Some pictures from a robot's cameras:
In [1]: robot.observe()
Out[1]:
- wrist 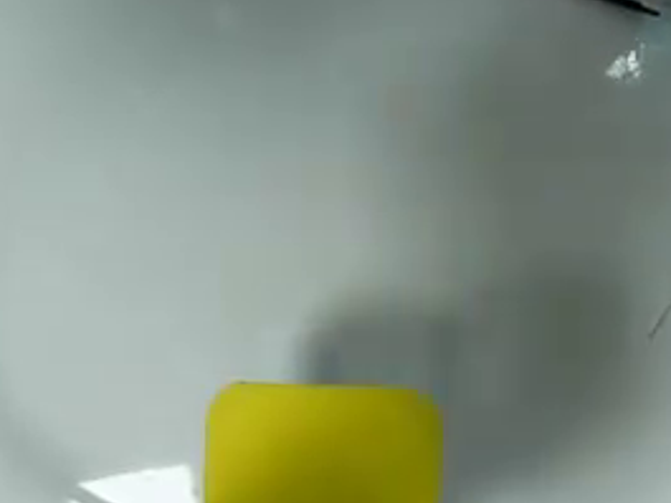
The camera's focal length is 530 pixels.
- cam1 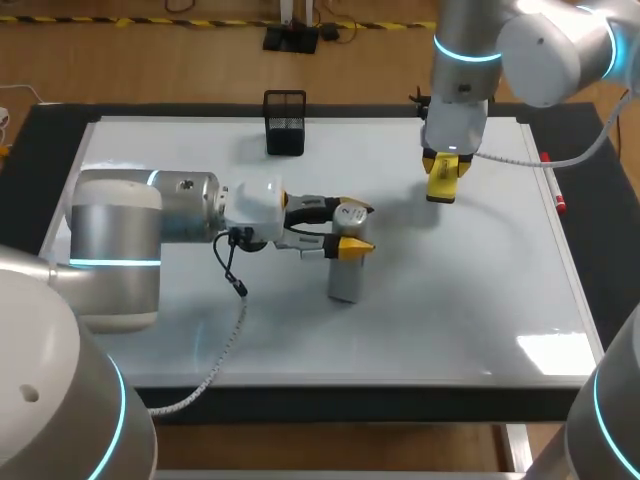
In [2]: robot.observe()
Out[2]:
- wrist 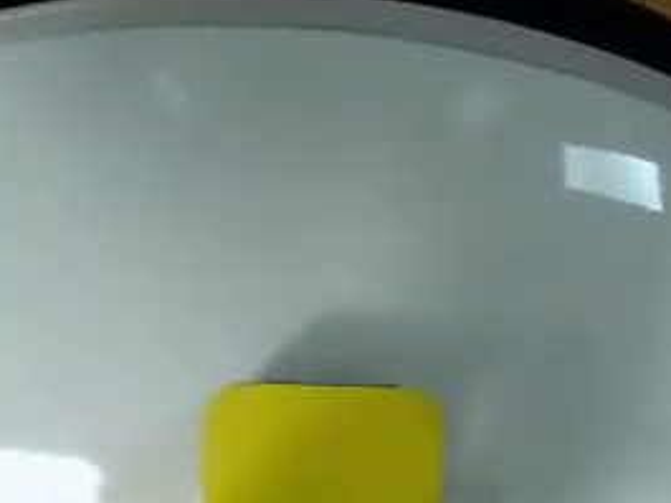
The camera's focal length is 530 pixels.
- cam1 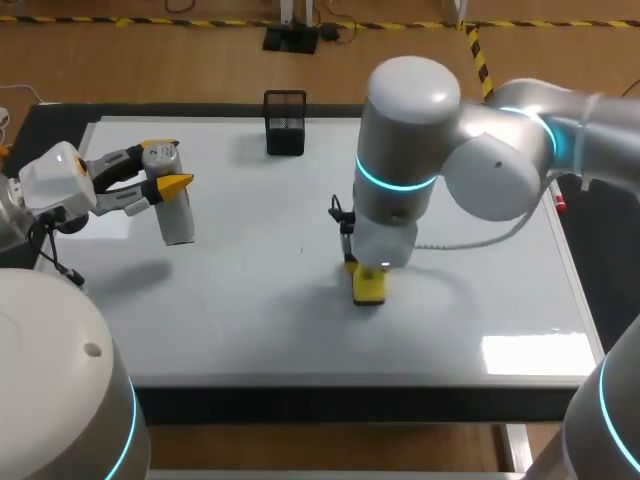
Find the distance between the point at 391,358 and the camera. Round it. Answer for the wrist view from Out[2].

15 cm

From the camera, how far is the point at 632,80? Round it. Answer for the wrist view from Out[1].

20 cm

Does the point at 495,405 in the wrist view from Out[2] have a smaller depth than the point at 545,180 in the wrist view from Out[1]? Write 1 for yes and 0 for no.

1

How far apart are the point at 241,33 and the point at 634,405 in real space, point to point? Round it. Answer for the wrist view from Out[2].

17 cm

